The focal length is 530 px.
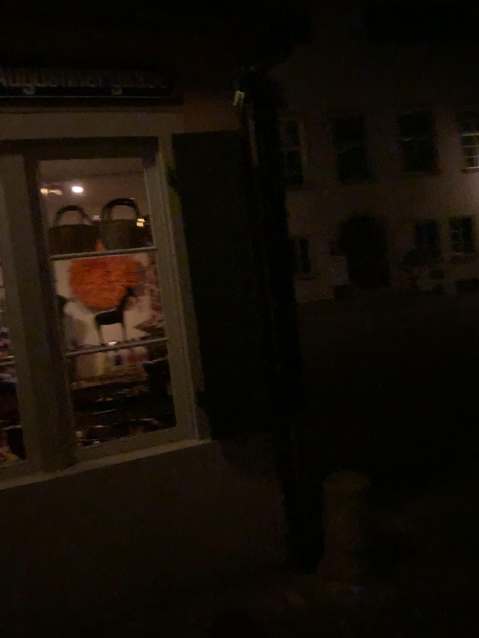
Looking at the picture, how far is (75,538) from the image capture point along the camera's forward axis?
2492mm

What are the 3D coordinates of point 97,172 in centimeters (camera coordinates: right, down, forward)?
(-104, -104, 393)

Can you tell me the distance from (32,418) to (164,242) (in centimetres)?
106

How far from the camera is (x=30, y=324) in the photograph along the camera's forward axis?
8.21ft

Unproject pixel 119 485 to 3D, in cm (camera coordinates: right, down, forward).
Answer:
(-57, 84, 256)

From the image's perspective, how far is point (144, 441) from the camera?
2.73 m

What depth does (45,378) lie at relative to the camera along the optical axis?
2531 mm

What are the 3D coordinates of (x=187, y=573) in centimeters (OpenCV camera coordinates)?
(-26, 132, 269)

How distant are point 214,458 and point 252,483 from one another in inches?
9.7

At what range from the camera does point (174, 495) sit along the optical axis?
2652 mm

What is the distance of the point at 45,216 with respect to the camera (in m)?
2.50

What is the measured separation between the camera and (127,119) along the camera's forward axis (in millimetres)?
2578

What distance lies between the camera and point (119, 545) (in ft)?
8.40

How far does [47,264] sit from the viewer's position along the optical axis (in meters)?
2.50
